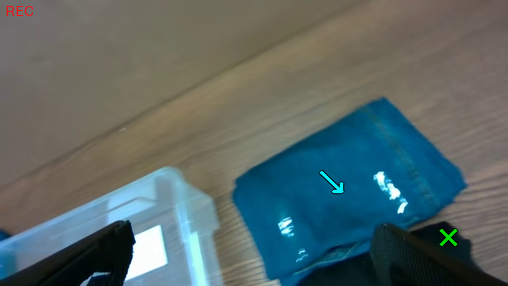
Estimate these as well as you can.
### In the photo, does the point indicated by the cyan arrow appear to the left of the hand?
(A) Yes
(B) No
(B)

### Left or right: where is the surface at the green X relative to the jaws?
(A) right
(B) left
(A)

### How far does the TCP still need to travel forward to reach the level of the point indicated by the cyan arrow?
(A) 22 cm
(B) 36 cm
(A)

